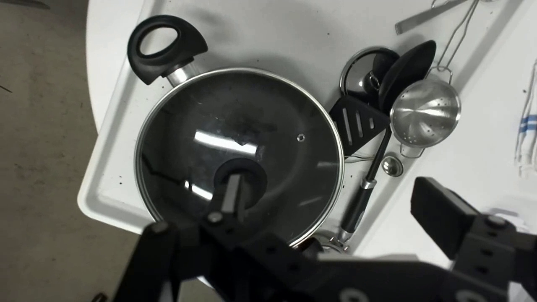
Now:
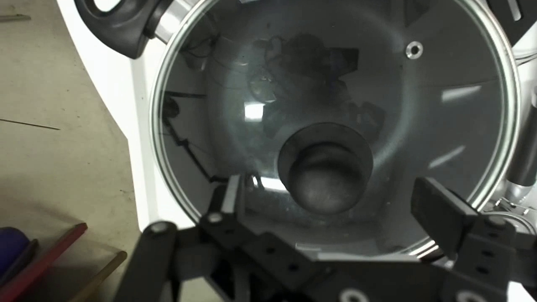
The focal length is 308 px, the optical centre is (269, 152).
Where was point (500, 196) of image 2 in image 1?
[334, 235]
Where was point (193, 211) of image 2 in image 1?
[145, 190]
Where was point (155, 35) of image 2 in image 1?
[167, 77]
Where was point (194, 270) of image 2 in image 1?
on the gripper
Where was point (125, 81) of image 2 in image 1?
[114, 84]
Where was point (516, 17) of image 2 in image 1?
[356, 137]
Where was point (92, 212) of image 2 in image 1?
out of view
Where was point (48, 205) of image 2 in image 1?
out of view
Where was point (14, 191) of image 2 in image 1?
out of view
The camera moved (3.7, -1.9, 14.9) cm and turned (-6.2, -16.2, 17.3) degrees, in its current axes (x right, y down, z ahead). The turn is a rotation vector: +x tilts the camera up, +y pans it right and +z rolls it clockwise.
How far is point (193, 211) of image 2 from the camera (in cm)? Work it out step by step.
Match in image 1: (145, 190)
Lens distortion: small
With the camera's turn undone = (145, 190) rotated by (6.2, 16.2, -17.3) degrees = (248, 175)
Shift in x = 248 − 193 = 55 px
Pixels from centre = 248 − 269 = -21 px
Depth = (focal length × move right − pixels from centre × move ahead) ÷ shift = (308 × 3.7 − (-21) × 14.9) ÷ 55 = (1139.6 − (-312.9)) ÷ 55 = 1452.5 ÷ 55 = 26.4 cm
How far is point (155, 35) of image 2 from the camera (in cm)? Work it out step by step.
Match in image 1: (167, 77)
Lens distortion: small
With the camera's turn undone = (167, 77) rotated by (6.2, 16.2, -17.3) degrees = (233, 67)
Shift in x = 233 − 155 = 78 px
Pixels from centre = 233 − 269 = -36 px
Depth = (focal length × move right − pixels from centre × move ahead) ÷ shift = (308 × 3.7 − (-36) × 14.9) ÷ 78 = (1139.6 − (-536.4)) ÷ 78 = 1676 ÷ 78 = 21.5 cm
